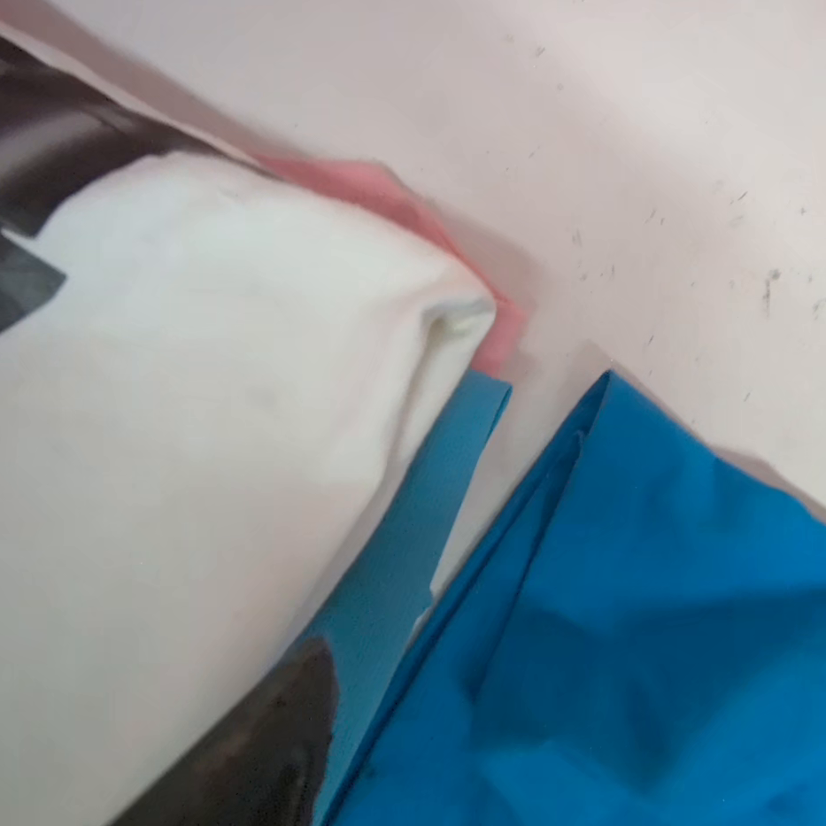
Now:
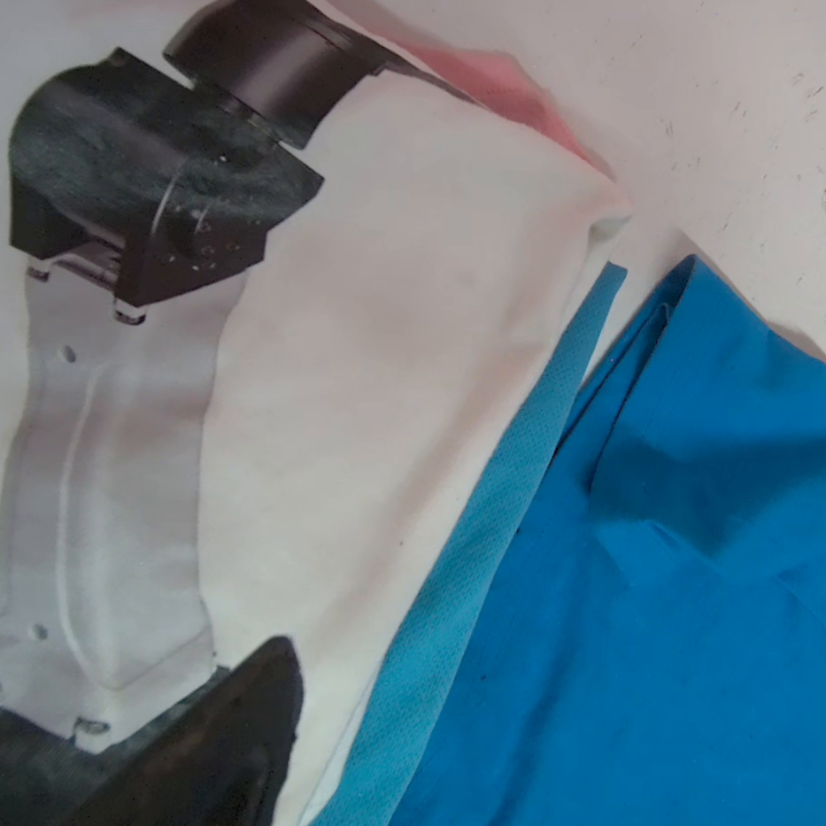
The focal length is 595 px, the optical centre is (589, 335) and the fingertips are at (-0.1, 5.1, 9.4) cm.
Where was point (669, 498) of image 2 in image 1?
[590, 702]
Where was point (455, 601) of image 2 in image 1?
out of view
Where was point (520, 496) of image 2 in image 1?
[357, 715]
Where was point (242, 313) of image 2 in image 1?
out of view
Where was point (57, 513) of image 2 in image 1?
out of view
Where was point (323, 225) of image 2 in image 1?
[62, 337]
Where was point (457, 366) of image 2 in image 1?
[244, 517]
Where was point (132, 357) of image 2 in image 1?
out of view
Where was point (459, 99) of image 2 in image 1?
[263, 178]
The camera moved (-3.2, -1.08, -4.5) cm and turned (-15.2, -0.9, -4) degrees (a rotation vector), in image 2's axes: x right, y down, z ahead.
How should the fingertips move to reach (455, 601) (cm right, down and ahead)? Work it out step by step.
In image 1: out of view, so can't triangulate
Depth ≈ 18.2 cm
Right of the camera ≈ -4.1 cm
Down from the camera ≈ 7.6 cm
From the fingertips = (right, down, depth) − fingertips = (-4.1, 7.6, 18.2) − (-0.1, 5.1, 9.4) = (-4.0, 2.5, 8.8) cm
Between the fingers? no
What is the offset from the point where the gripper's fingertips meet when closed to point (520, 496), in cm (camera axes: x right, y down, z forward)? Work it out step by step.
In image 1: (357, 715)
Lens distortion: small
Corrected for the turn = (357, 715) rotated by (15.2, 0.9, 4) degrees = (376, 506)
Disparity in x = 376 − 520 = -144 px
Pixels from centre = 376 − 589 = -213 px
Depth = (focal length × move right − pixels from centre × move ahead) ÷ disparity = (595 × (-3.2) − (-213) × (-4.5)) ÷ (-144) = (-1904 − 958.5) ÷ (-144) = -2862.5 ÷ (-144) = 19.9 cm
Right of the camera ≈ -2.3 cm
Down from the camera ≈ 5.0 cm
From the fingertips = (right, down, depth) − fingertips = (-2.3, 5.0, 19.9) − (-0.1, 5.1, 9.4) = (-2.2, -0.1, 10.5) cm
Between the fingers? no
